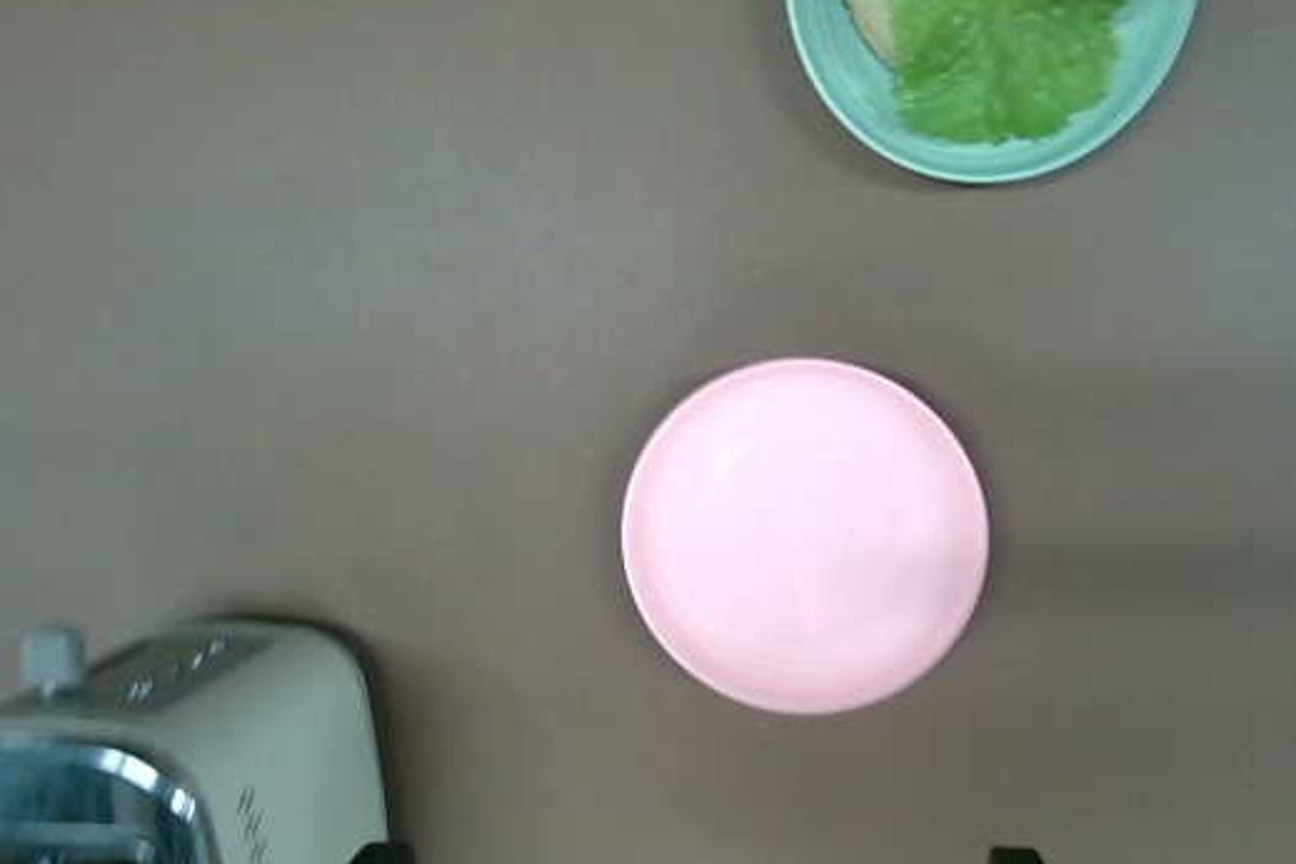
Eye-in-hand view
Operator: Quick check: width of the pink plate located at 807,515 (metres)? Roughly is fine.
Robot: About 0.20 metres.
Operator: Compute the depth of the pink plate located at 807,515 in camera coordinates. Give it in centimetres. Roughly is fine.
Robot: About 55 centimetres.
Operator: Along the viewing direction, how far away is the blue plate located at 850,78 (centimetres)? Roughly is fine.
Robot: About 49 centimetres.
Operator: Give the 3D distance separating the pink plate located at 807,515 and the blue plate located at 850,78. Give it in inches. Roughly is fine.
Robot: About 9 inches.
